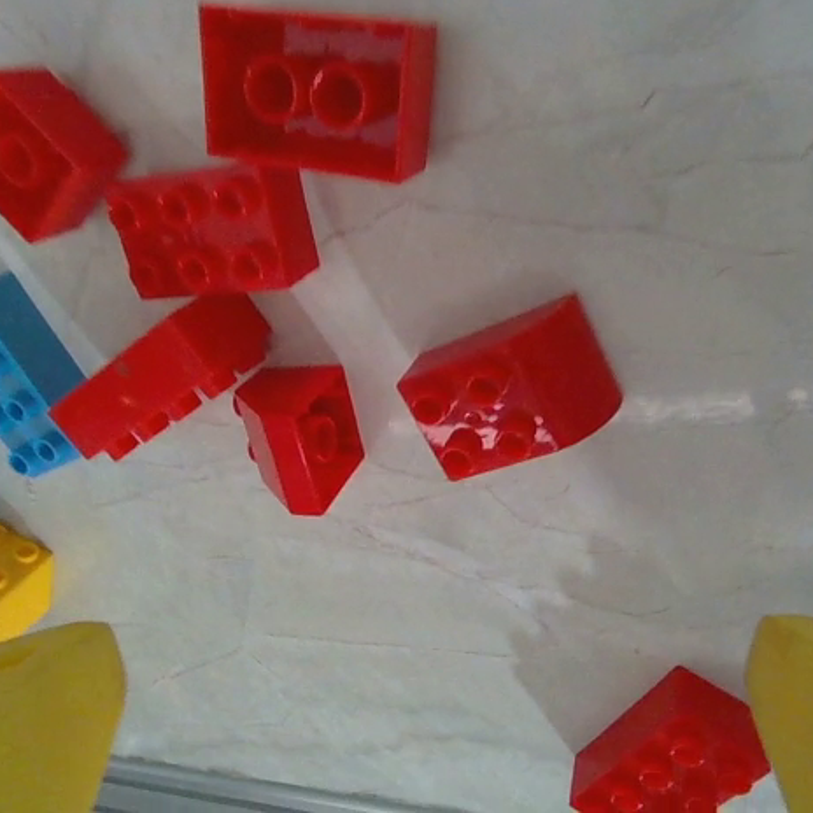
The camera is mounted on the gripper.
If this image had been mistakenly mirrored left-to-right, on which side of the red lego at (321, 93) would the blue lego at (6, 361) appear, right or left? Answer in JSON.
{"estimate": "right"}

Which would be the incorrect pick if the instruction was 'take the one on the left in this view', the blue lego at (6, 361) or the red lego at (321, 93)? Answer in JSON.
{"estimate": "the red lego"}

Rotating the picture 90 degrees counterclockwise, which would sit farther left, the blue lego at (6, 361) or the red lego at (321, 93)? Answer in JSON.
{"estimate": "the red lego"}

